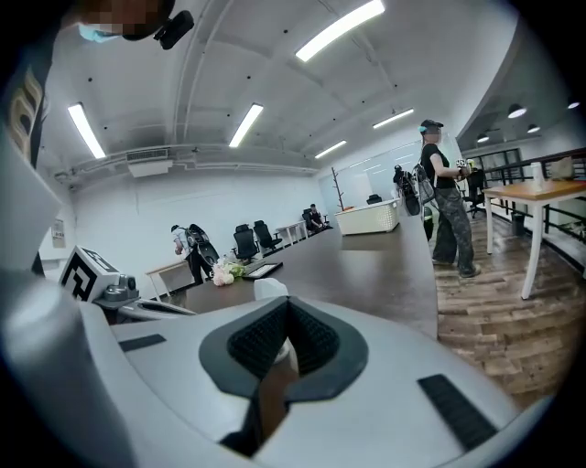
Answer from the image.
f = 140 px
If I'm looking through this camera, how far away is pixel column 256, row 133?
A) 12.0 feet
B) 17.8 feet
A) 12.0 feet
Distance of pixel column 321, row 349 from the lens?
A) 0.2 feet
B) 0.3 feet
A) 0.2 feet
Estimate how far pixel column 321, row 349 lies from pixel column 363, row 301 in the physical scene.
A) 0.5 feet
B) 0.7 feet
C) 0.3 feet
B) 0.7 feet
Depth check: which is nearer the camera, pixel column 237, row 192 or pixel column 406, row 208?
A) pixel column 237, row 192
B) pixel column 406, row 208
B) pixel column 406, row 208
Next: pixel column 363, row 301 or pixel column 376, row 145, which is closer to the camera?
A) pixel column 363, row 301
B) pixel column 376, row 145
A) pixel column 363, row 301
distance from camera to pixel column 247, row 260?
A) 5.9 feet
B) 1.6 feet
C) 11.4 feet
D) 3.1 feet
C) 11.4 feet
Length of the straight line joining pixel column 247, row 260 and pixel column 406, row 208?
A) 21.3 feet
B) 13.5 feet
B) 13.5 feet
